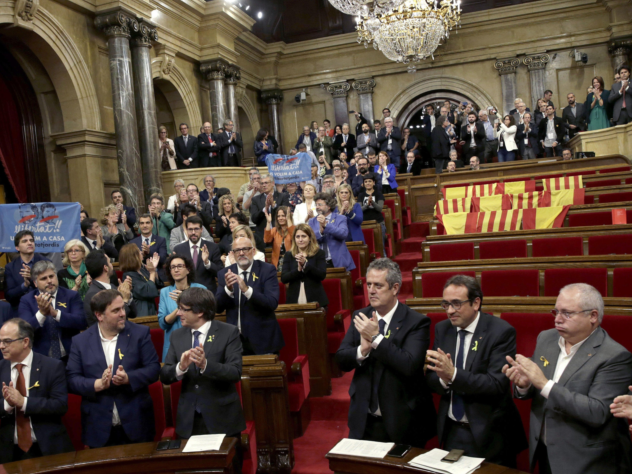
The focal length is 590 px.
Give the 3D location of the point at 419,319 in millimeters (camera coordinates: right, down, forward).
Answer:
(428, 347, 2493)

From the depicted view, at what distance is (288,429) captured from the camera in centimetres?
294

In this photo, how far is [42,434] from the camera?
240 centimetres

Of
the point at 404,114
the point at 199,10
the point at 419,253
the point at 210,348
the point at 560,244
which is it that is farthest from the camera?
the point at 404,114

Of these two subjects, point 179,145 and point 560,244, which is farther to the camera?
point 179,145

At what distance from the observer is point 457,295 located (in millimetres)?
2321

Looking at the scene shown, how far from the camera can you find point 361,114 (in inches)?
559

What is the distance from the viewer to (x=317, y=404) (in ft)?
12.1

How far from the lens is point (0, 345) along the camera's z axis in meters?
2.45

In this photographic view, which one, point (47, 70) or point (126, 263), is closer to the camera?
point (126, 263)

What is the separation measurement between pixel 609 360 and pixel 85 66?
8.25 metres

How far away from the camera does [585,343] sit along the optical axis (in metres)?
2.09

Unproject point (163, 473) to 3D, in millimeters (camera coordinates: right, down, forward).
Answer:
(-571, 889, 2128)

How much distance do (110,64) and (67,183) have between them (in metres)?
1.90

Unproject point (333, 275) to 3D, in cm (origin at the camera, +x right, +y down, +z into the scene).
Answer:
(13, 29, 444)

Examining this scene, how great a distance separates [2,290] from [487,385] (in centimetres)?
326

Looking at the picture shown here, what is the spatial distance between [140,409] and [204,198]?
15.7 feet

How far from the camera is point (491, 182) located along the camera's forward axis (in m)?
7.34

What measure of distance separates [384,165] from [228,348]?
5672 millimetres

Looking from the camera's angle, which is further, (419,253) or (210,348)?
(419,253)

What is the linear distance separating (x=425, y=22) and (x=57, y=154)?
6.44 m

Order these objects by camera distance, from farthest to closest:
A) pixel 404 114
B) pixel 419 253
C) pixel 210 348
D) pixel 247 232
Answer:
pixel 404 114 > pixel 419 253 > pixel 247 232 > pixel 210 348

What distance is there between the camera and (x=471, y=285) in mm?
2348
